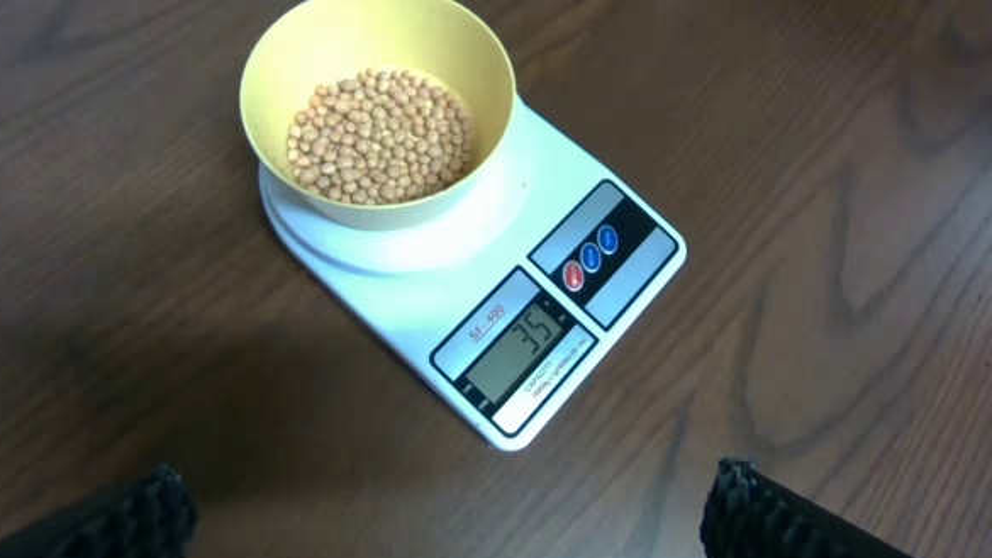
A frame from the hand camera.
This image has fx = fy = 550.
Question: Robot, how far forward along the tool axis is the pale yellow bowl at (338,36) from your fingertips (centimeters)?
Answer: 23.1 centimeters along the approach axis.

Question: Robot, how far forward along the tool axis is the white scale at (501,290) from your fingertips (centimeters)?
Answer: 17.9 centimeters along the approach axis.

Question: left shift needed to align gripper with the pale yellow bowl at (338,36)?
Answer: Yes.

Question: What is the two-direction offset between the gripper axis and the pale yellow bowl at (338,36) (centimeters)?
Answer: It's 5.7 centimeters to the left and 7.2 centimeters up in the gripper's frame.

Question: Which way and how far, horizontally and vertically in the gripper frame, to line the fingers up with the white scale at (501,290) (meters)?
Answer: In the tool frame, pointing the fingers straight at the white scale at (501,290) calls for a shift of 0.024 meters to the right and 0.042 meters down.

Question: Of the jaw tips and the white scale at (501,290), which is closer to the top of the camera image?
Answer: The white scale at (501,290) is nearer the top of the camera image than the jaw tips.

